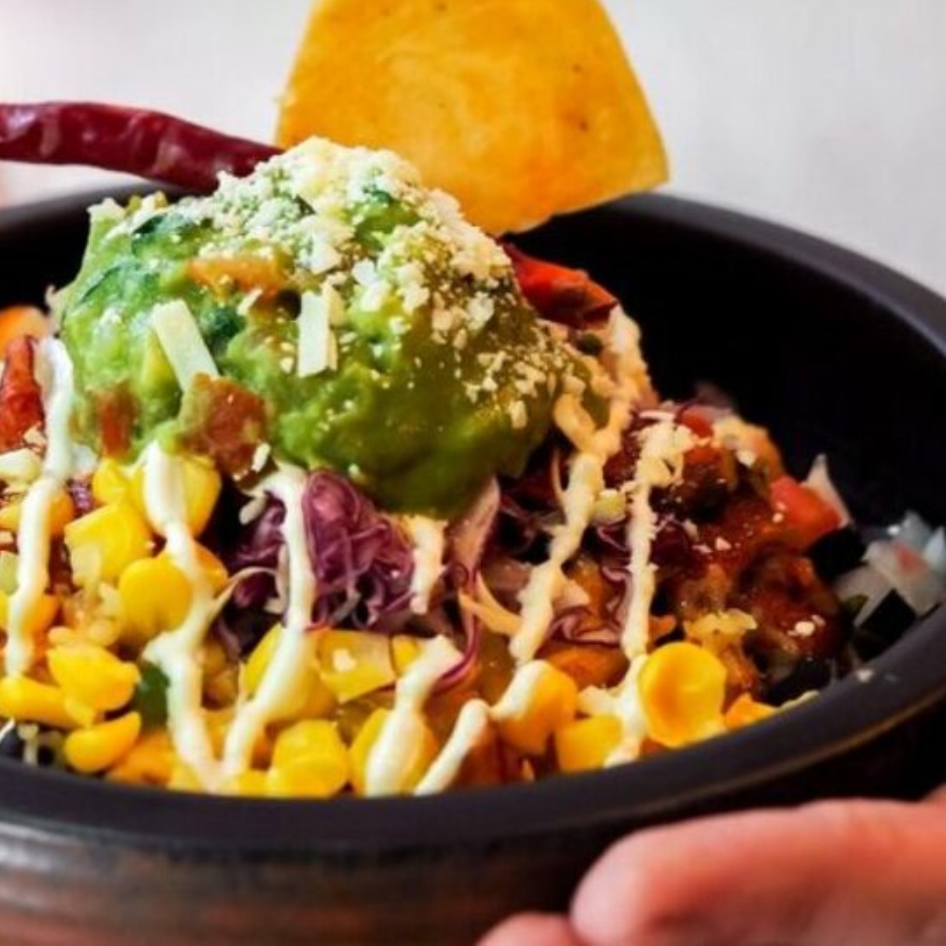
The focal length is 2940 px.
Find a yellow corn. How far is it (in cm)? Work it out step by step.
Pixel: (682, 694)
Edge pixels: (682, 744), (683, 643)
Span in the image = √((683 - 682)² + (744 - 643)²) = 101 px
Physical span ≈ 1.1 cm
Depth = focal length · physical span / span in the image = 2940 · 1.1 / 101 = 32.0 cm
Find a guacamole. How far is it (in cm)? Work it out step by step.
Pixel: (319, 323)
Edge pixels: (84, 270), (570, 380)
Span in the image = √((570 - 84)² + (380 - 270)²) = 498 px
Physical span ≈ 5.7 cm
Depth = focal length · physical span / span in the image = 2940 · 5.7 / 498 = 33.7 cm
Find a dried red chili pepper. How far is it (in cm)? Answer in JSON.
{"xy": [108, 140], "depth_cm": 37.7}
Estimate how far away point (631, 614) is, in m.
0.33
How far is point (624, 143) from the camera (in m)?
0.38
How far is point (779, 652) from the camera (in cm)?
34.9
